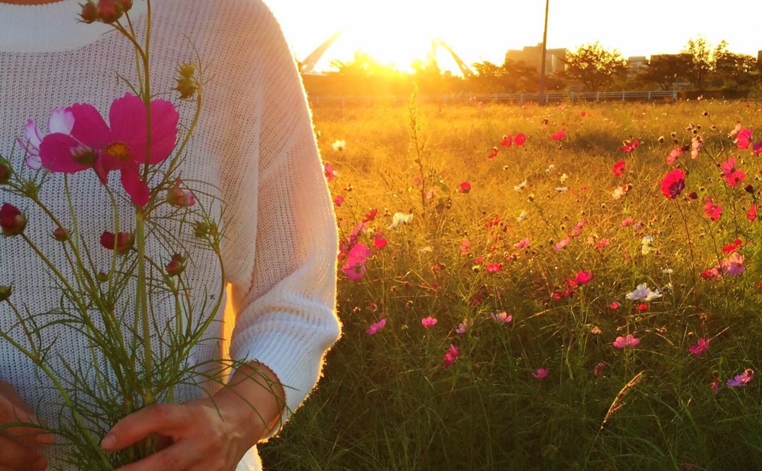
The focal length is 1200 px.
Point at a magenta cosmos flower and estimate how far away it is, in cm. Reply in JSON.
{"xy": [114, 142], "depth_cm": 68.7}
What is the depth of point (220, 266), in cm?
102.2
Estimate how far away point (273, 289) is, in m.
1.027
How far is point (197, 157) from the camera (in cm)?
101.7
